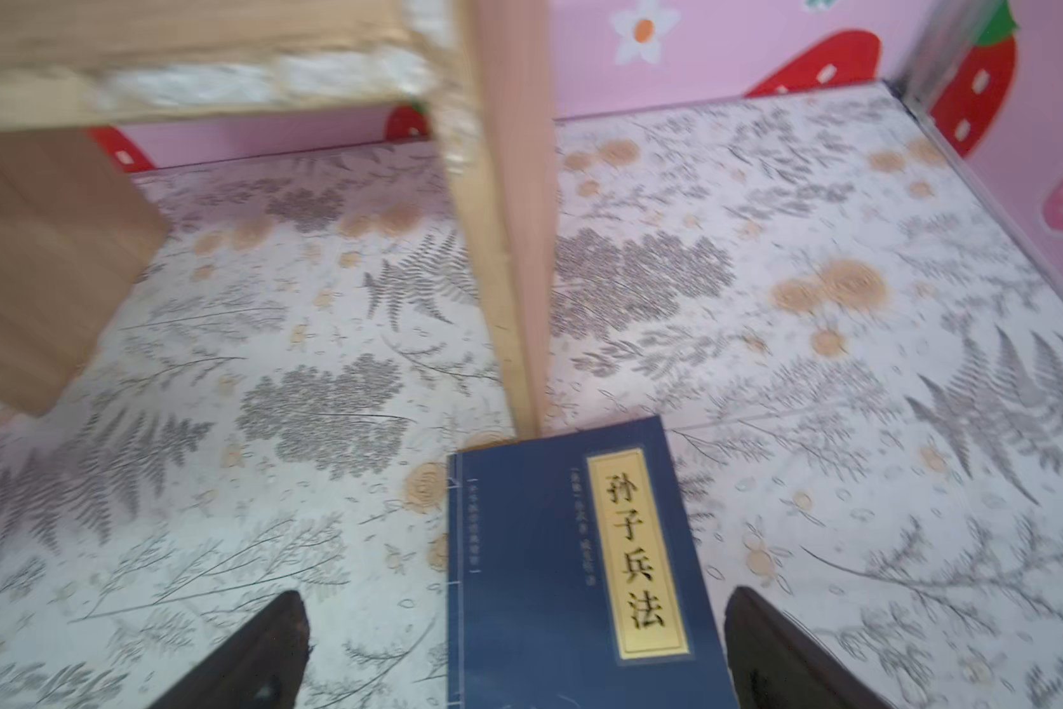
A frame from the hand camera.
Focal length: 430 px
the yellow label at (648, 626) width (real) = 3 centimeters.
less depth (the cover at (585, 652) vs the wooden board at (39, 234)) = The cover.
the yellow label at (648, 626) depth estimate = 20 centimeters.
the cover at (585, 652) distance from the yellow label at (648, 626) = 3 centimeters.
